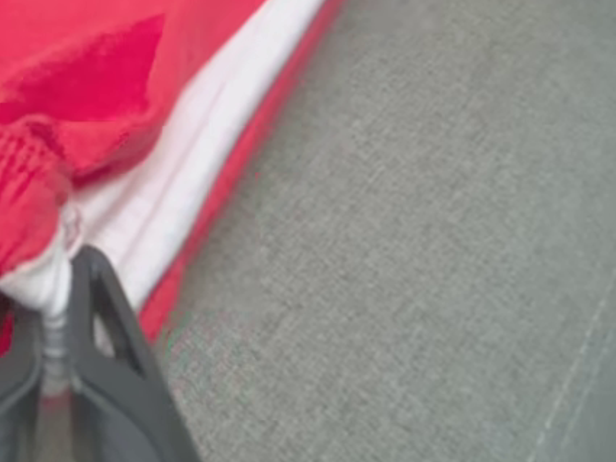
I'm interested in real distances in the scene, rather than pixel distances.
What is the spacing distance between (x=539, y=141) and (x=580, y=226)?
0.035 metres

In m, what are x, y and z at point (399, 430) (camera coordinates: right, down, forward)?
(0.019, 0.043, 0.170)

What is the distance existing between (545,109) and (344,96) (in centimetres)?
6.6

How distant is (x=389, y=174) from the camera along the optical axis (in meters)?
0.224

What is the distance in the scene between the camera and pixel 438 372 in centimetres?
18.3

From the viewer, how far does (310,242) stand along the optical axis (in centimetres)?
19.9

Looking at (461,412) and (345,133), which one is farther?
(345,133)

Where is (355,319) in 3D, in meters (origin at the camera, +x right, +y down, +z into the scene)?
(0.011, 0.021, 0.186)

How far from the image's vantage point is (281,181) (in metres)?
0.210

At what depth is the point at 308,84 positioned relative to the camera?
23.9 cm

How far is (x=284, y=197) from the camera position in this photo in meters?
0.206

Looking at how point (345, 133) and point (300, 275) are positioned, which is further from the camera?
point (345, 133)

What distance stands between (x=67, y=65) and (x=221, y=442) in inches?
3.56

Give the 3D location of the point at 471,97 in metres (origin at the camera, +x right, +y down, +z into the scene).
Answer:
(0.050, -0.044, 0.259)

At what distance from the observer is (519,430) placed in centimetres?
18.0

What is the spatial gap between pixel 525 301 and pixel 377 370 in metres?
0.048

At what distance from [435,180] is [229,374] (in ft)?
0.307

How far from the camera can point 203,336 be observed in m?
0.171

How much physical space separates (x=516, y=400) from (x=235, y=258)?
7.1 centimetres

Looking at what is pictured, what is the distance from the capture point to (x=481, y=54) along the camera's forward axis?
0.275 meters
